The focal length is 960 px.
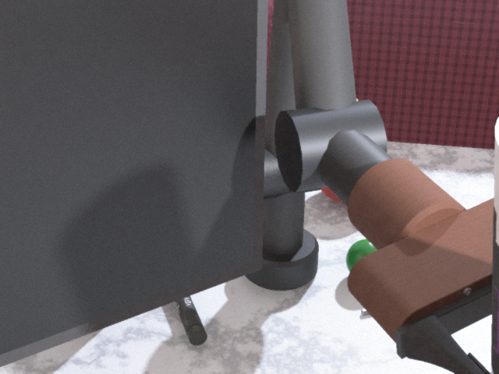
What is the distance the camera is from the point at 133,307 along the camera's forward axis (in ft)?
2.373

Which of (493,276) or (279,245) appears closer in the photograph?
(493,276)

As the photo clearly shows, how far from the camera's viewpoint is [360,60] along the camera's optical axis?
1.445m

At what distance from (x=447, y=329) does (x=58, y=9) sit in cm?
29.8

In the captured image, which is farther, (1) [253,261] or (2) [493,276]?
(1) [253,261]

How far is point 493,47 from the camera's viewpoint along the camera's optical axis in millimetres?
1405

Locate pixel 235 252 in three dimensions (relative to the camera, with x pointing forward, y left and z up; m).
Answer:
(0.756, 0.011, -0.051)

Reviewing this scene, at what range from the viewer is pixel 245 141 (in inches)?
27.98

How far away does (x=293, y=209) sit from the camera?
920mm

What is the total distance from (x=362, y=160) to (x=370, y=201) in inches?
1.60

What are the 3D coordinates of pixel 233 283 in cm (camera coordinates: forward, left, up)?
(96.2, 1.6, -9.7)

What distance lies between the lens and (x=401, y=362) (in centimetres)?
86.3

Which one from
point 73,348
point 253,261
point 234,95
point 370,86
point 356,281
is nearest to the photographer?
point 356,281

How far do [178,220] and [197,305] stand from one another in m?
0.239

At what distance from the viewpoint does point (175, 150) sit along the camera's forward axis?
678mm

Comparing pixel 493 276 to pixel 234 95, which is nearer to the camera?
pixel 493 276

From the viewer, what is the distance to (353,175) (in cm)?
63.5

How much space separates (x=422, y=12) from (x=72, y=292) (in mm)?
869

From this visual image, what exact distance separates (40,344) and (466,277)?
12.43 inches

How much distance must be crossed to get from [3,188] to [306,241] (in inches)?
16.33

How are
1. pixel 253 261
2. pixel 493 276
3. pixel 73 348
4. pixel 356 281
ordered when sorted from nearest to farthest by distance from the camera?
1. pixel 493 276
2. pixel 356 281
3. pixel 253 261
4. pixel 73 348

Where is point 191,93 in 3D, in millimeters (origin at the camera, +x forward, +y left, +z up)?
(663, 40, 64)

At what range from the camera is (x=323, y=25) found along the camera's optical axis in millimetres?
701
